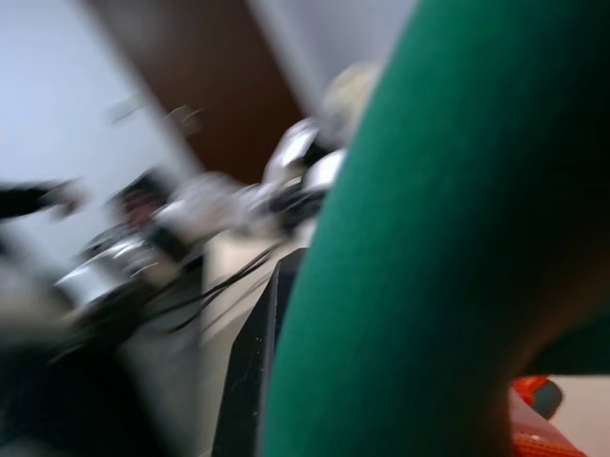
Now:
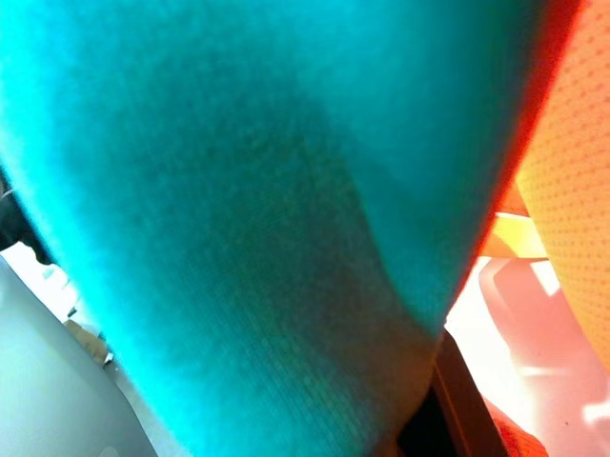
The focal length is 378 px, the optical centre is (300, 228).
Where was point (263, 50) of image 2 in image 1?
out of view
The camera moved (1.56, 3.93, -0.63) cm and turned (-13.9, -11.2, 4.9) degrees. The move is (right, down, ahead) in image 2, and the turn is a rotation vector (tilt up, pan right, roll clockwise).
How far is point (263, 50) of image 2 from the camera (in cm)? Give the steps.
In image 1: out of view, so can't triangulate
Depth by eye ≈ 4.2 cm
